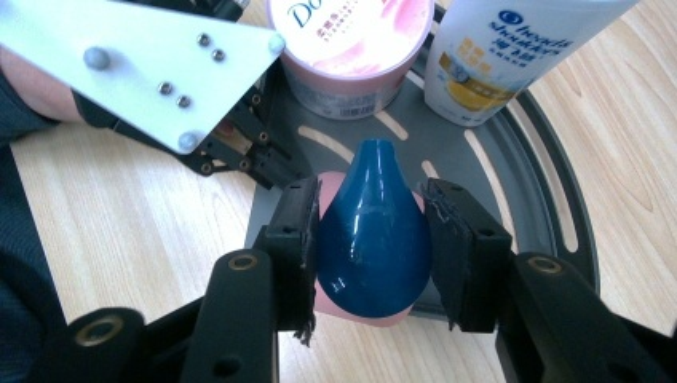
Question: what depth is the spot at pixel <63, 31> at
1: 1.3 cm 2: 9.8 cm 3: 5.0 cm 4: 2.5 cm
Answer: 2

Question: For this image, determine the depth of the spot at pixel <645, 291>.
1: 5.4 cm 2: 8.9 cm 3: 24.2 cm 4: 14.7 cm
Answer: 3

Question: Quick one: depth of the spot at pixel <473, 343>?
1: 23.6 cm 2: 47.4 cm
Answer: 1

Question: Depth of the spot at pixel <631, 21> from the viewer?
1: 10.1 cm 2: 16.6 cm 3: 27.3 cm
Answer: 3

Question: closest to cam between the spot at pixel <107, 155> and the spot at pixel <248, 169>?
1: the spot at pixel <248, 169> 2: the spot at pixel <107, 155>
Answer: 1

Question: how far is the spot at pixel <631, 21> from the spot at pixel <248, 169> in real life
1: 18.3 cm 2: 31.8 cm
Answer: 2

